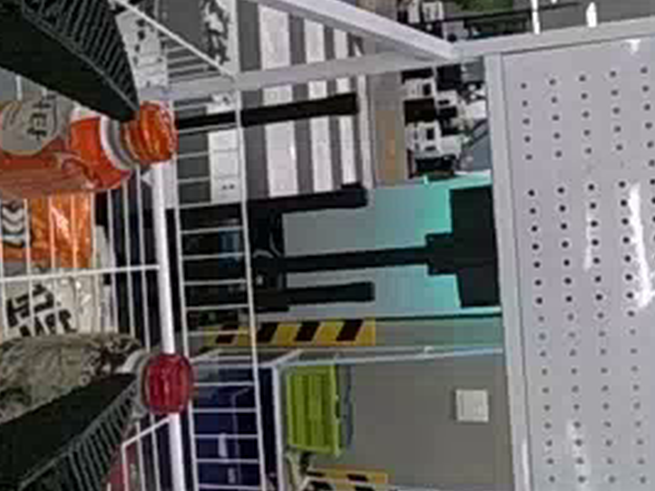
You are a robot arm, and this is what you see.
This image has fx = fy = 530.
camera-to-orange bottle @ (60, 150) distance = 12.8 inches.
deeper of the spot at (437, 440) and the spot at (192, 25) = The spot at (192, 25).
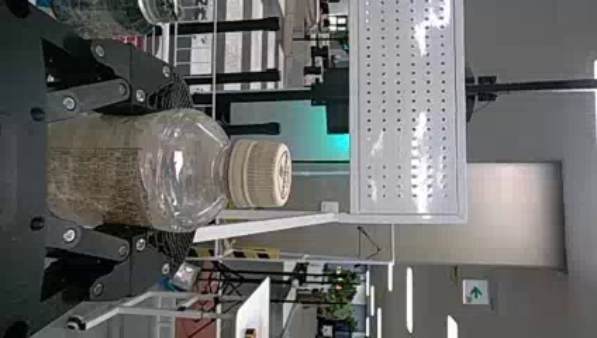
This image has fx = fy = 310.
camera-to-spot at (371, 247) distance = 78.6 inches.
